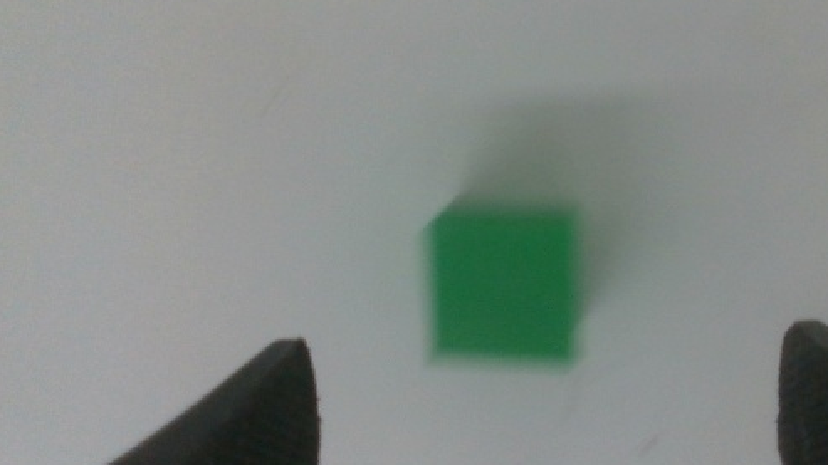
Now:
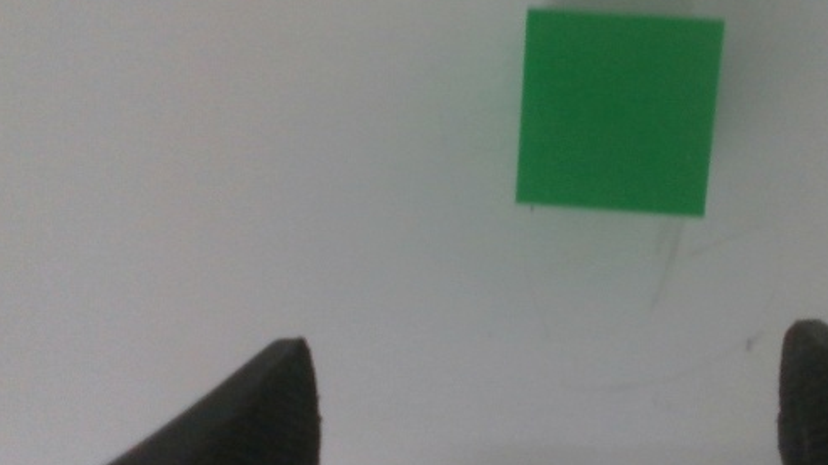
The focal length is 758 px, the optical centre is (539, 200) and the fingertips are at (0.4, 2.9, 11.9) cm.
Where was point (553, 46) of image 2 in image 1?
[456, 241]
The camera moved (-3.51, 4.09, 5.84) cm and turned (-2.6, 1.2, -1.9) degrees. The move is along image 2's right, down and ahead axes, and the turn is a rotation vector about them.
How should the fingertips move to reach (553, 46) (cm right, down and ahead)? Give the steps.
Match in image 1: (456, 241)
Lens distortion: small
With the camera's turn undone = (456, 241) rotated by (2.6, -1.2, 1.9) degrees = (439, 204)
Shift in y = 204 − 46 = 158 px
Pixels from centre = 204 − 200 = 4 px
Depth = (focal length × move down − pixels from centre × move ahead) ÷ shift = (758 × 4.09 − 4 × 5.84) ÷ 158 = (3100.22 − 23.36) ÷ 158 = 3076.86 ÷ 158 = 19.5 cm
Right of the camera = (x − centre x) × depth ÷ focal length = (553 − 539) × 19.5 ÷ 758 = 0.4 cm
Down from the camera = (y − centre y) × depth ÷ focal length = (46 − 200) × 19.5 ÷ 758 = -4.0 cm
From the fingertips = (right, down, depth) − fingertips = (0.4, -4.0, 19.5) − (0.4, 2.9, 11.9) = (0.0, -6.9, 7.6) cm
Would closing now pinch that exact spot? no
